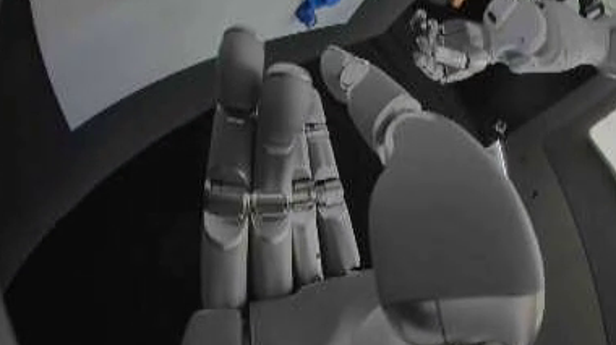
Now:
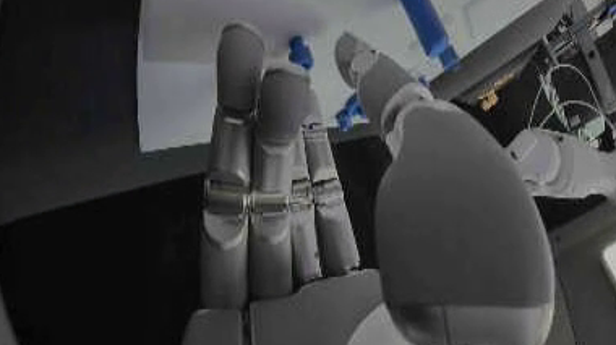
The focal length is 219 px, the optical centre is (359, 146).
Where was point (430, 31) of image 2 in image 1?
out of view
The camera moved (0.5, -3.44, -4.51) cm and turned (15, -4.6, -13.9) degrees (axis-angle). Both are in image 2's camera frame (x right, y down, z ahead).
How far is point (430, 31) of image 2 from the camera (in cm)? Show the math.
In image 1: out of view, so can't triangulate
Depth by eye ≈ 10.9 cm
